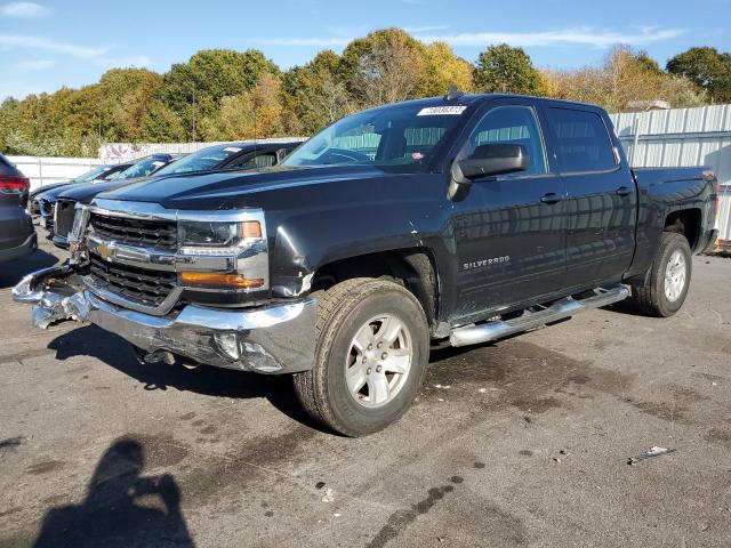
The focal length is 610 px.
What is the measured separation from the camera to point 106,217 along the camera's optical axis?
346 centimetres

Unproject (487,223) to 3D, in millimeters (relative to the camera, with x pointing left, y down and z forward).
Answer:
(-758, -317, 3820)

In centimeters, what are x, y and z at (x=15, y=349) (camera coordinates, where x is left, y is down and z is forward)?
(289, 63, 505)

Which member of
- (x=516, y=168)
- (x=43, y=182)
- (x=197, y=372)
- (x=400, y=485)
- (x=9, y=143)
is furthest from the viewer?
(x=9, y=143)

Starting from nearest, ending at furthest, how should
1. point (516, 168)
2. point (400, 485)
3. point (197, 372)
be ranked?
point (400, 485), point (516, 168), point (197, 372)

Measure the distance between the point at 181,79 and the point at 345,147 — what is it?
64.1 metres

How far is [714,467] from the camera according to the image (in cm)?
313

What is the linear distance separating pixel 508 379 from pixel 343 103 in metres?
32.6

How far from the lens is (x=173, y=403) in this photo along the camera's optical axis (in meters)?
3.94

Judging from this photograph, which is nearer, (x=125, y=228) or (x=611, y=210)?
(x=125, y=228)

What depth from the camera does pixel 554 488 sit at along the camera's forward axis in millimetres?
2930

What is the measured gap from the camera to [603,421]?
368cm

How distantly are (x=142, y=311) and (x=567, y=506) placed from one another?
7.49 feet

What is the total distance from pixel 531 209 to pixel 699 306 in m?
3.86

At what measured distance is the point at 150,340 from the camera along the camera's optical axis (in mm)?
3109

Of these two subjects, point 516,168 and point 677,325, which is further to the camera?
point 677,325

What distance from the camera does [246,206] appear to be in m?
2.91

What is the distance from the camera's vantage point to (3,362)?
473 centimetres

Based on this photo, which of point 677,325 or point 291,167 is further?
point 677,325

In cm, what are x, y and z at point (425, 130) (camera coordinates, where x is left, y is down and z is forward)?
(-40, -94, 404)

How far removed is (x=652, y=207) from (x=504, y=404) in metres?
2.59

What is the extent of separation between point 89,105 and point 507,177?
264ft

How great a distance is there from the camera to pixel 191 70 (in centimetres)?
6234
